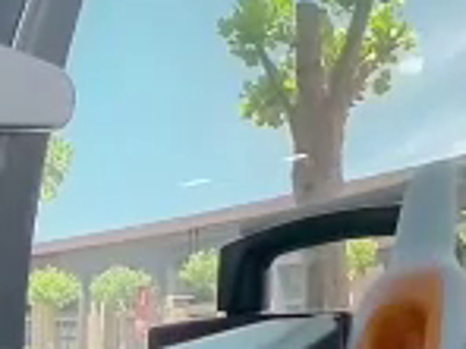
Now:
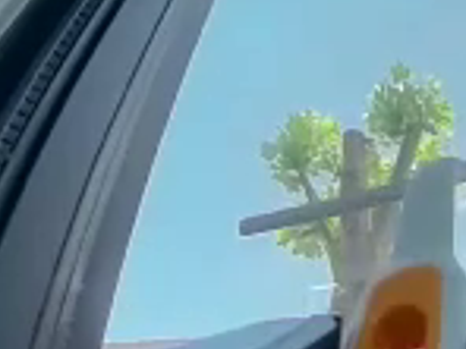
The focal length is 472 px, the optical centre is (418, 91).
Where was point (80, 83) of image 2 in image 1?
out of view
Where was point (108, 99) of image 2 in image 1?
out of view
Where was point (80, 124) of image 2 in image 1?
out of view
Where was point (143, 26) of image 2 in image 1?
out of view
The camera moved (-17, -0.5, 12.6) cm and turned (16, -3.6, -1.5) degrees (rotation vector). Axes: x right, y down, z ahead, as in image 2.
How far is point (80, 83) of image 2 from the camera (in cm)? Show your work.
Match in image 1: out of view, so can't triangulate
Depth ≈ 37.4 cm
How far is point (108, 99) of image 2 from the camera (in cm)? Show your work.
Match in image 1: out of view, so can't triangulate
Depth ≈ 40.4 cm
